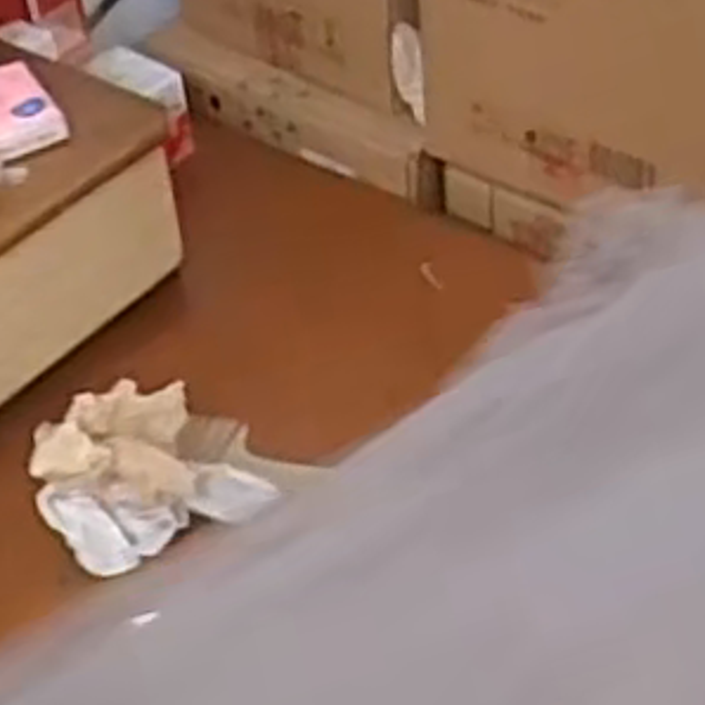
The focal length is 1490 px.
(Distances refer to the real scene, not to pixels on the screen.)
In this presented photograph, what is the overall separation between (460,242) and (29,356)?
326 mm

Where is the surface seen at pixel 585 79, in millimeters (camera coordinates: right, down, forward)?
(142, -167, 916)

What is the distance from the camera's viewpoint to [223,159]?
114.9 cm

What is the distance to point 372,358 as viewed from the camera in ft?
3.344

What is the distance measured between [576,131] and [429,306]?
6.42 inches

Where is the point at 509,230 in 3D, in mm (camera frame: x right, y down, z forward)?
(110, -85, 1050)

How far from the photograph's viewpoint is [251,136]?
114.5 centimetres

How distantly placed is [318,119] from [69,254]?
26.7 cm

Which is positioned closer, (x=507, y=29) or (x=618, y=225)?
(x=618, y=225)

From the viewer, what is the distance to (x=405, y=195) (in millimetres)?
1079

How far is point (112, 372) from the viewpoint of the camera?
0.987 metres

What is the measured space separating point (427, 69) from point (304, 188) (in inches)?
6.23

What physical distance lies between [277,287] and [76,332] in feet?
0.633

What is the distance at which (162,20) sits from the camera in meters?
1.169

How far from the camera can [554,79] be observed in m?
0.929

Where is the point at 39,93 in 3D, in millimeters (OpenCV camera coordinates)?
(-186, -154, 883)

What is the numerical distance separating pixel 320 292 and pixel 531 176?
176 millimetres

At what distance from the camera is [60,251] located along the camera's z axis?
35.24 inches

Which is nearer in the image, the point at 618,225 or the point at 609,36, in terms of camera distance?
the point at 618,225

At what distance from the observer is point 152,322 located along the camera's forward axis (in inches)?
39.33
